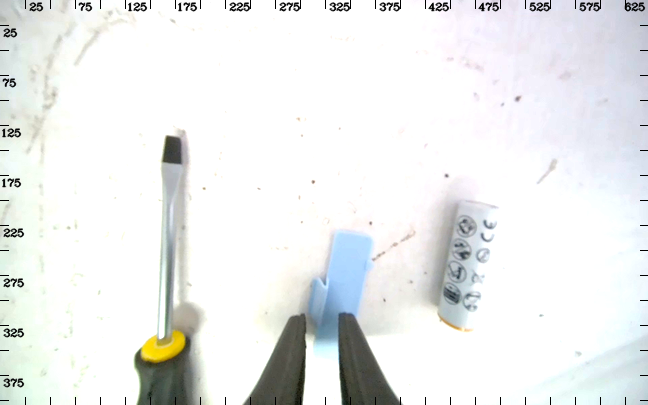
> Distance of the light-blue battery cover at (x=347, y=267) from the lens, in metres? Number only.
0.097
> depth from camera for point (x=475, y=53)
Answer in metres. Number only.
0.088
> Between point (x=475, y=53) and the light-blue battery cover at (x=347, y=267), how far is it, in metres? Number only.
0.094
